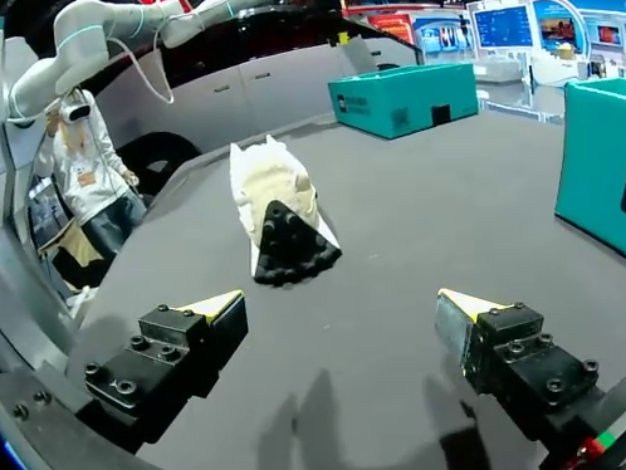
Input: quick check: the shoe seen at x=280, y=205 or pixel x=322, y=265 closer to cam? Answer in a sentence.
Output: When the shoe seen at x=280, y=205 and pixel x=322, y=265 are compared by distance to the camera, the closer is the shoe seen at x=280, y=205.
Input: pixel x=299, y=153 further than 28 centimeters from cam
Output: Yes
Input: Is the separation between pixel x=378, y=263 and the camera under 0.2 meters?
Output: No
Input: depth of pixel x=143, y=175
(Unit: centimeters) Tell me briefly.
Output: Pixel x=143, y=175 has a depth from the camera of 239.2 centimeters.
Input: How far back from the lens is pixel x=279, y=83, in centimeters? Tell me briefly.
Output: Pixel x=279, y=83 appears at a camera distance of 235.8 centimeters.
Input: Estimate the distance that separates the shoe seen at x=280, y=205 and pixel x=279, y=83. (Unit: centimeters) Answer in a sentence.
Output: The straight-line distance between the shoe seen at x=280, y=205 and pixel x=279, y=83 is 262.2 centimeters.
